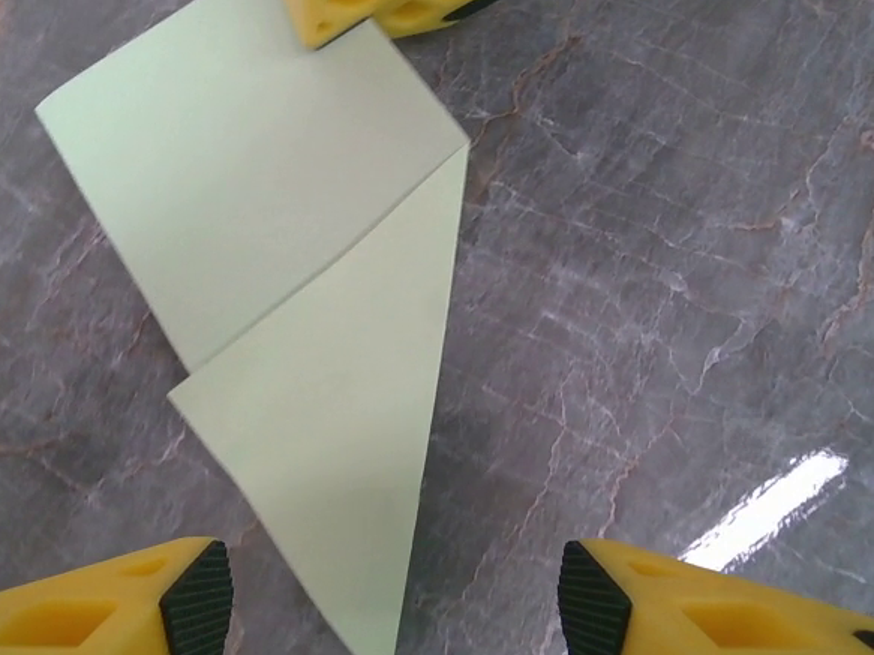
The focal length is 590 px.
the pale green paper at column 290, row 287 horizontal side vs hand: left
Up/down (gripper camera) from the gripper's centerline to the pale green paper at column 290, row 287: up
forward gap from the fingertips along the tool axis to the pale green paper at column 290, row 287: 85 millimetres
